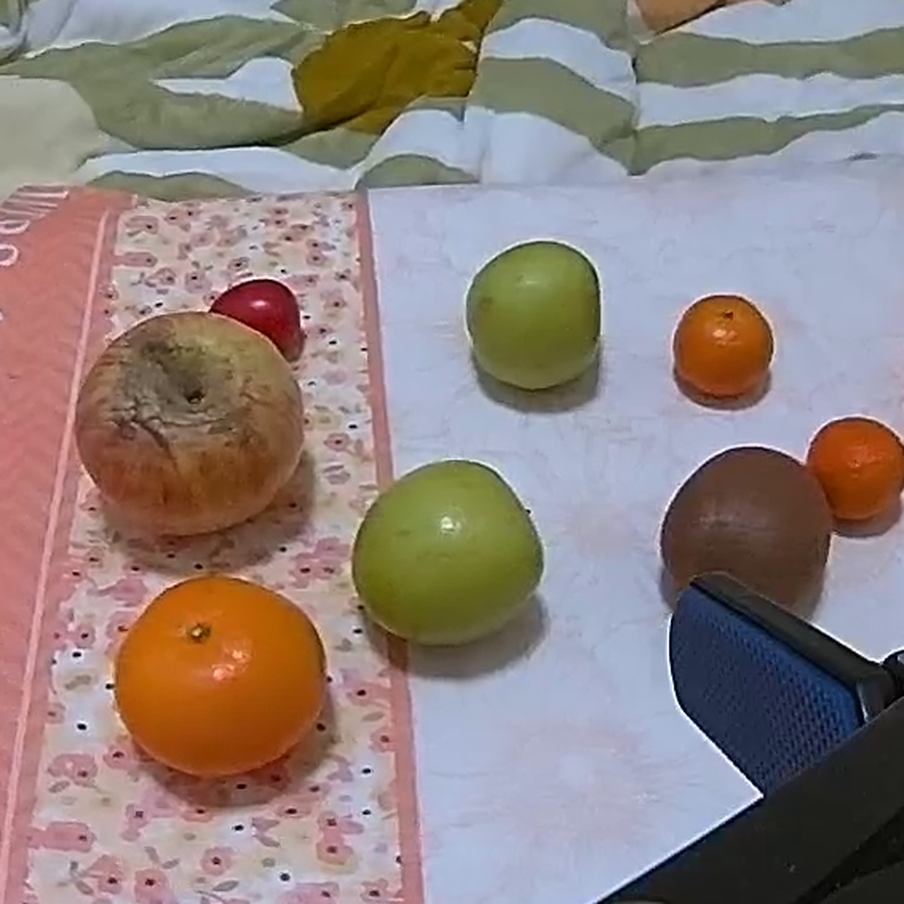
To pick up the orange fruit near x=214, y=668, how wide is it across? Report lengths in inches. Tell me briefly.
The orange fruit near x=214, y=668 is approximately 2.2 inches in width.

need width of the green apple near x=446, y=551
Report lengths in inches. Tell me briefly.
The width of the green apple near x=446, y=551 is 2.1 inches.

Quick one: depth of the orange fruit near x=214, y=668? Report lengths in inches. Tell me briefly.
From the viewpoint of this photo, the orange fruit near x=214, y=668 is 12.2 inches away.

